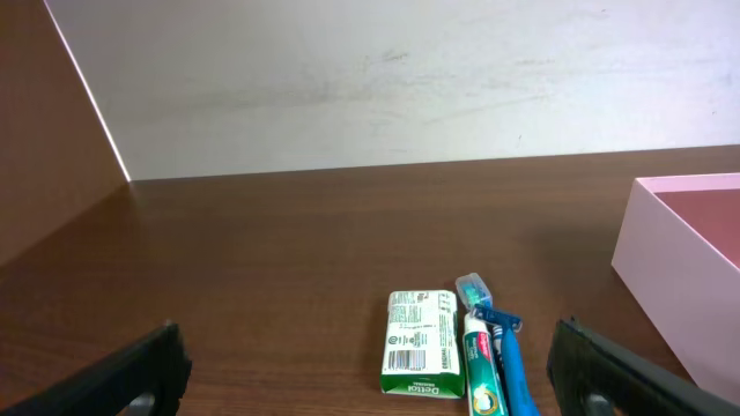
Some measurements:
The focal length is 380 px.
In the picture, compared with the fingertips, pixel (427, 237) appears higher.
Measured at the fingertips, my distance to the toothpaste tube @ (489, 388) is 0.188 metres.
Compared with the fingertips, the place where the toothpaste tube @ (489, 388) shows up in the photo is lower.
